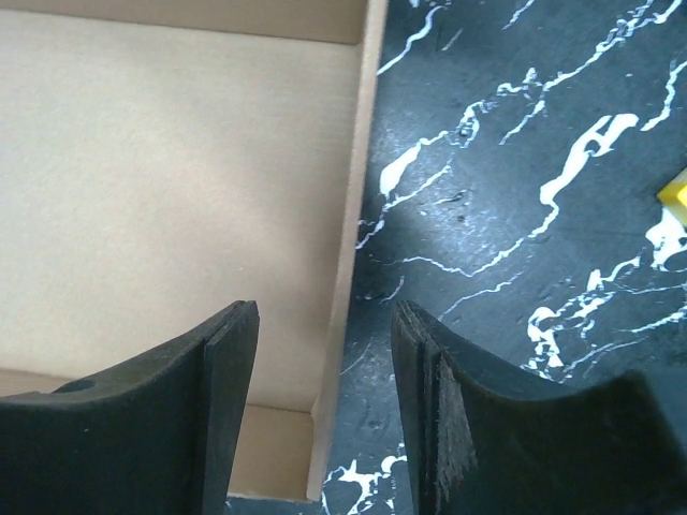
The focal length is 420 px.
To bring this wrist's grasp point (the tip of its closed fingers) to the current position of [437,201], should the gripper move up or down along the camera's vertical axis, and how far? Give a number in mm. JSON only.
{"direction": "up", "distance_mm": 45}

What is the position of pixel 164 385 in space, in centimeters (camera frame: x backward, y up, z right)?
(-7.4, -2.2, -3.2)

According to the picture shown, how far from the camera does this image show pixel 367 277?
204 mm

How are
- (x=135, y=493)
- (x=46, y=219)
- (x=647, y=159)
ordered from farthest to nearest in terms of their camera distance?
(x=46, y=219), (x=647, y=159), (x=135, y=493)

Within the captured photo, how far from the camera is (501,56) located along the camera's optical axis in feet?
0.601

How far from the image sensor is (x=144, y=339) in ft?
0.707

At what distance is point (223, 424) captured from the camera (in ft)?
0.355

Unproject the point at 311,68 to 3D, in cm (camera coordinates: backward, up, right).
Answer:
(-18.8, 8.6, -1.5)

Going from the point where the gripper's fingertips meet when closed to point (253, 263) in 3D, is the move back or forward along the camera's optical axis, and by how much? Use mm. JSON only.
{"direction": "forward", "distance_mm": 54}

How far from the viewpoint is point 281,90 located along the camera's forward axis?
0.190 metres

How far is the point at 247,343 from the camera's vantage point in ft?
0.447

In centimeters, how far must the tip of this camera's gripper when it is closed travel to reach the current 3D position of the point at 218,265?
7.9

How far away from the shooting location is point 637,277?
0.639 feet

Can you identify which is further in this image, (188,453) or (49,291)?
(49,291)

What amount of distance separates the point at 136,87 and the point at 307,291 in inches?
4.88

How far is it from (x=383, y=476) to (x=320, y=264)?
0.389 ft

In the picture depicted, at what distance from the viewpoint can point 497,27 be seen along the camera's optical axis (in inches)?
7.13

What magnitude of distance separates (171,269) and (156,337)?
0.121 feet

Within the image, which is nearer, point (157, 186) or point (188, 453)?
point (188, 453)

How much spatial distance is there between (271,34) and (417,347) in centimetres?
15.4

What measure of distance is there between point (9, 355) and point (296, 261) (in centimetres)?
16.6

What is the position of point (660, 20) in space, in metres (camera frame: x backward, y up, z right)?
(-0.176, 0.101, 0.133)

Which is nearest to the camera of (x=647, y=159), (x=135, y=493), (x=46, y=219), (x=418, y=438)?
(x=135, y=493)

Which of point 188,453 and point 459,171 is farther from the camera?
point 459,171

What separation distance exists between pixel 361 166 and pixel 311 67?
0.257 feet

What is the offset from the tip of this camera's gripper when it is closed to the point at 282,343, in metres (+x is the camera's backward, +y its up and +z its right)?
(-0.061, -0.024, -0.022)

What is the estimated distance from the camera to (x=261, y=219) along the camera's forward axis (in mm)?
200
